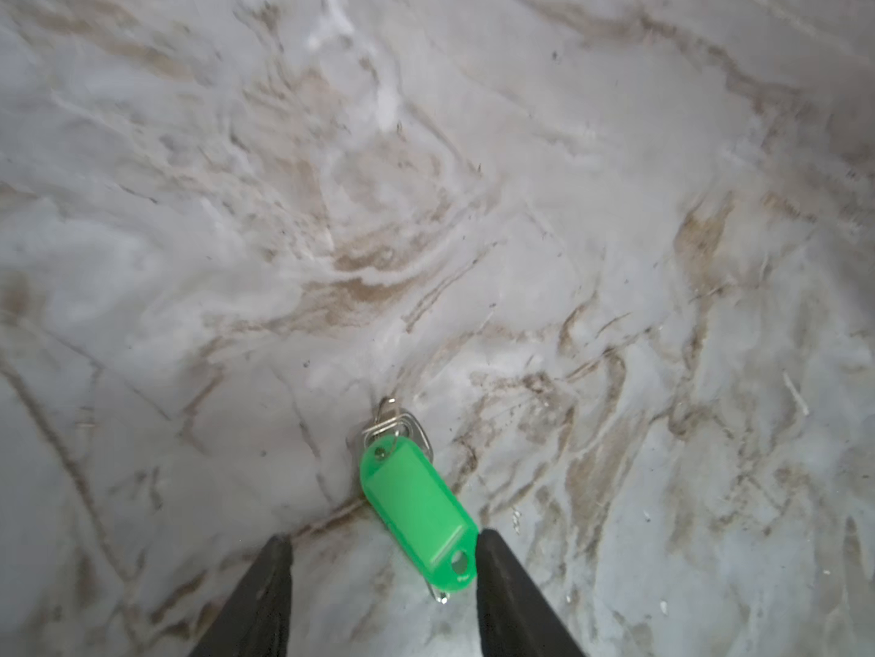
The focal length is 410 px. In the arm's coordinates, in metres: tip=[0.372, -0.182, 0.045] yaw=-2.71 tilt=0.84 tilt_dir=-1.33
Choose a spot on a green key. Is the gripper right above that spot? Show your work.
Green key: pixel (415, 510)
Spot straight below the gripper: (352, 545)
Offset right in the image ≈ 0.018 m
Offset up in the image ≈ 0.008 m
Image right, in the arm's axes = (cos(yaw), sin(yaw)) = (cos(-2.71), sin(-2.71)) = (-0.908, -0.418)
Image up, in the arm's axes = (-sin(yaw), cos(yaw)) = (0.418, -0.908)
Move = offset right × image right + offset up × image up = 0.018 × (-0.908, -0.418) + 0.008 × (0.418, -0.908) = (-0.013, -0.015) m
Goal = tip + move = (0.372, -0.182) + (-0.013, -0.015) = (0.359, -0.197) m
Length of the move = √((-0.013)² + (-0.015)²) = 0.01985 m
Lined up (within 0.02 m)? 0.01985 < 0.02, so yes
